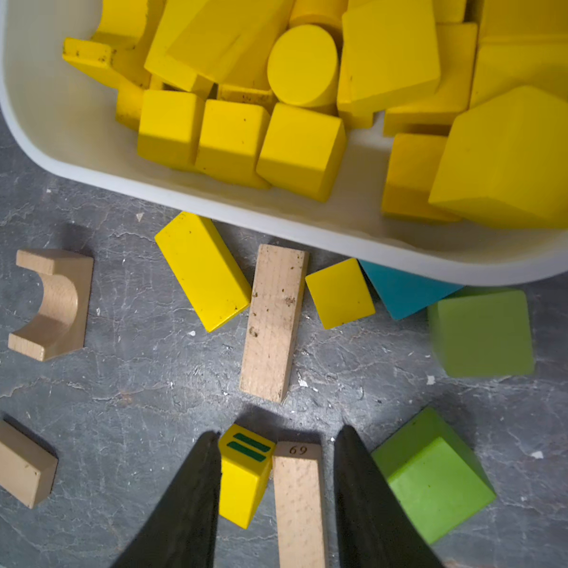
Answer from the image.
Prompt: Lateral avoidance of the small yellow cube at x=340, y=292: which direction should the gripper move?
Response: Left.

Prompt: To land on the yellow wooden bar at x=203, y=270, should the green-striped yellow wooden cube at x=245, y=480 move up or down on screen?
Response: Up.

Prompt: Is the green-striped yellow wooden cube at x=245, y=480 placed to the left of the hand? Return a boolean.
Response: True

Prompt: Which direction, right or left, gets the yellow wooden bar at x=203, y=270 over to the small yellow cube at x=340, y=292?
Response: Right.

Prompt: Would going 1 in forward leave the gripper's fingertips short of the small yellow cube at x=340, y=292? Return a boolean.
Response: True

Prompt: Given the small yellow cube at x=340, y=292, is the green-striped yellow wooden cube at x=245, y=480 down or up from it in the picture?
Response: Down.

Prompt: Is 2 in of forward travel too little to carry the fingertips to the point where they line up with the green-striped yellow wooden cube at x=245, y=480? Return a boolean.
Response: False

